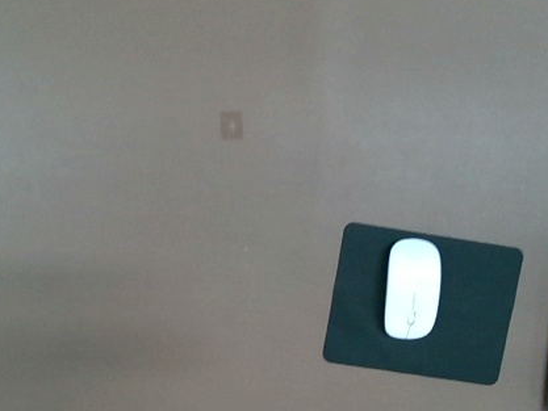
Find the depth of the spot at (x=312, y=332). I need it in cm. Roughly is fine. 57
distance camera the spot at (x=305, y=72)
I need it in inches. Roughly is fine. 22
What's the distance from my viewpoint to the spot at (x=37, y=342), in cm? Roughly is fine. 56
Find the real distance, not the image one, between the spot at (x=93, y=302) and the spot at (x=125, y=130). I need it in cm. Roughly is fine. 20
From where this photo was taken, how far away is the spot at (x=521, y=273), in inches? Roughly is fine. 23
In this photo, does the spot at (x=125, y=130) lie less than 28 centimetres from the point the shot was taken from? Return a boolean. false
